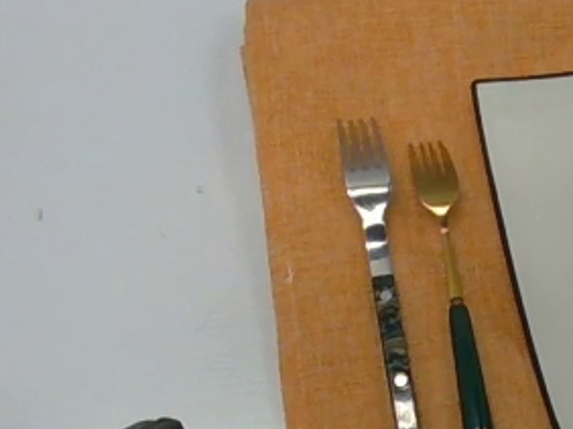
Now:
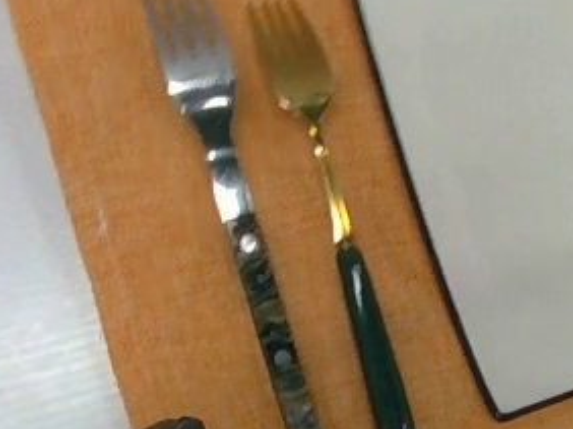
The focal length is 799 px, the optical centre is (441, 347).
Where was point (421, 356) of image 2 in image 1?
[507, 394]
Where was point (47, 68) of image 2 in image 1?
[272, 174]
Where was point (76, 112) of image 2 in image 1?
[285, 202]
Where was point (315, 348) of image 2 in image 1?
[426, 378]
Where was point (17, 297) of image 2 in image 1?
[227, 323]
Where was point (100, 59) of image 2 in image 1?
[306, 171]
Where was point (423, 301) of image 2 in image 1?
[513, 353]
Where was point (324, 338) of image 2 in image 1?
[433, 371]
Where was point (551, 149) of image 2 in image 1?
out of view
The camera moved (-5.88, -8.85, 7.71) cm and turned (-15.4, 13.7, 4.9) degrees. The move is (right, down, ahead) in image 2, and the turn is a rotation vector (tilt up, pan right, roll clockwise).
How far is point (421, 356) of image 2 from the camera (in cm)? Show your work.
In image 1: (507, 394)
Lens distortion: small
Without the rotation = (507, 394) rotated by (15.4, -13.7, -4.9) degrees = (308, 178)
Disparity in y = 178 − 356 = -178 px
Pixels from centre = 178 − 347 = -169 px
Depth = (focal length × move down − pixels from centre × move ahead) / disparity = (799 × (-8.85) − (-169) × 7.71) / (-178) = (-7071.15 − (-1302.99)) / (-178) = -5768.16 / (-178) = 32.4 cm
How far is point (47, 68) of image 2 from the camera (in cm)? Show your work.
In image 1: (272, 174)
Lens distortion: small
Without the rotation = (272, 174) rotated by (15.4, -13.7, -4.9) degrees = (-3, -73)
Disparity in y = -73 − 68 = -141 px
Pixels from centre = -73 − 347 = -420 px
Depth = (focal length × move down − pixels from centre × move ahead) / disparity = (799 × (-8.85) − (-420) × 7.71) / (-141) = (-7071.15 − (-3238.2)) / (-141) = -3832.95 / (-141) = 27.2 cm
